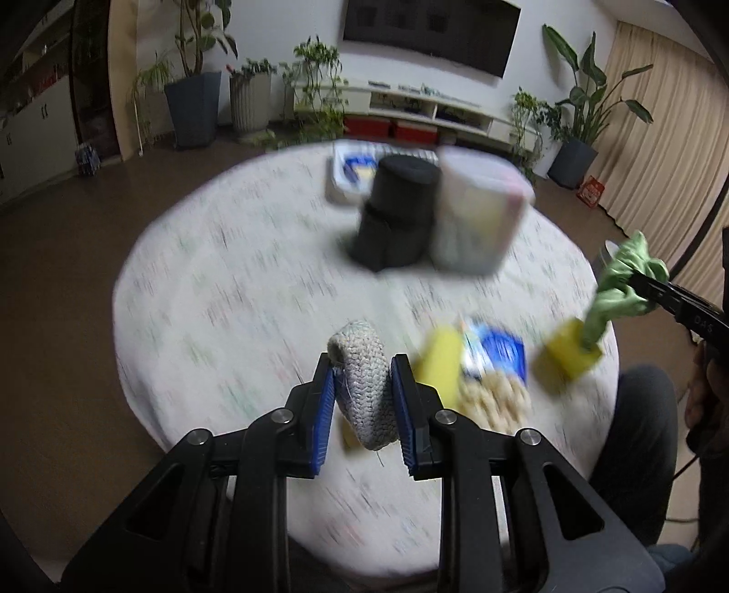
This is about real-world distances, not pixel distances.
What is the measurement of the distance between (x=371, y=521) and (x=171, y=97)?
2.127m

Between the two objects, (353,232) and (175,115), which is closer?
(353,232)

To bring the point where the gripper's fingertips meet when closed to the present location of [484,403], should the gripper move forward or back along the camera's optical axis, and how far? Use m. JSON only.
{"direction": "forward", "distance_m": 0.045}

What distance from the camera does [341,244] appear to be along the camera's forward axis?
0.325 metres

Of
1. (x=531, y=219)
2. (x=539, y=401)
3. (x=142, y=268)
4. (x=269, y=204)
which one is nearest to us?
(x=539, y=401)

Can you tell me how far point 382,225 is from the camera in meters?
0.271

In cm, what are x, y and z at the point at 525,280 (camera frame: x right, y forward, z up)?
(22.0, 33.6, 1.5)

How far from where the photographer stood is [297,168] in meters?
0.446

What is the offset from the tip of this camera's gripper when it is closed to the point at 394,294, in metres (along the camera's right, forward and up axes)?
(0.033, 0.155, 0.031)

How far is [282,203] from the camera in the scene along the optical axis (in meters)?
0.366

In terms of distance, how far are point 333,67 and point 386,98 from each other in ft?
1.783

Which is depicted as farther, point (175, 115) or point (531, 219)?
point (175, 115)

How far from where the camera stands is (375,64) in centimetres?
158.6

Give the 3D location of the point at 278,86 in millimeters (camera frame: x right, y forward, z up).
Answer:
(-584, 1518, 1428)

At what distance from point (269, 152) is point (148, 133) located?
120.2cm

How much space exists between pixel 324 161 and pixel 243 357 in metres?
0.392

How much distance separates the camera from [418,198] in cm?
24.7

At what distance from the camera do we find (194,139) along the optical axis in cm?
148.0

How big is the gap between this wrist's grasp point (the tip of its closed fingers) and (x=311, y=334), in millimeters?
119

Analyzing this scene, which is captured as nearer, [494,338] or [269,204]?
[494,338]

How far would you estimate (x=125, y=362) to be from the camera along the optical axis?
198 mm

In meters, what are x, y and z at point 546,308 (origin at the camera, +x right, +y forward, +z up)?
(0.238, 0.307, -0.022)

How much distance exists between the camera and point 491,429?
169 millimetres

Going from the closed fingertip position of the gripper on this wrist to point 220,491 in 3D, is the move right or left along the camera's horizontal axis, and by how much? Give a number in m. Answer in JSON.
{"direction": "left", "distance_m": 0.038}

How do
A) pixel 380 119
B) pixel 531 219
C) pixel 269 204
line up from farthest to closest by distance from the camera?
pixel 380 119, pixel 531 219, pixel 269 204

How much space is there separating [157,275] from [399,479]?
30.7 cm

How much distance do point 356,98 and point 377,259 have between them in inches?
68.82
